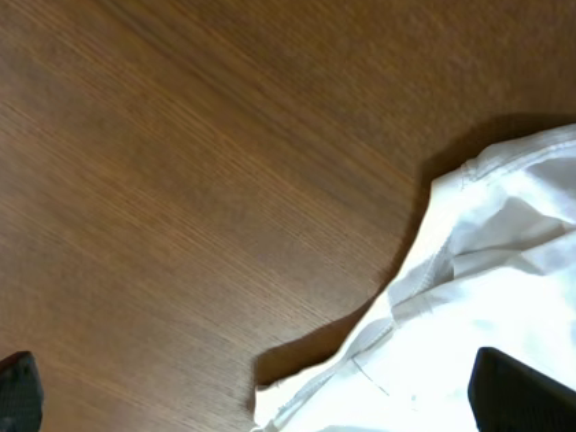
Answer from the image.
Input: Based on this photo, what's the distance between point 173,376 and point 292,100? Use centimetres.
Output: 17.3 centimetres.
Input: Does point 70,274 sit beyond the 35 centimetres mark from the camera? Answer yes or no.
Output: No.
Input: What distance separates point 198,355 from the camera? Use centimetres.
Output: 25.9 centimetres.
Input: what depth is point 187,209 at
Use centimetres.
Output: 22.7 centimetres.
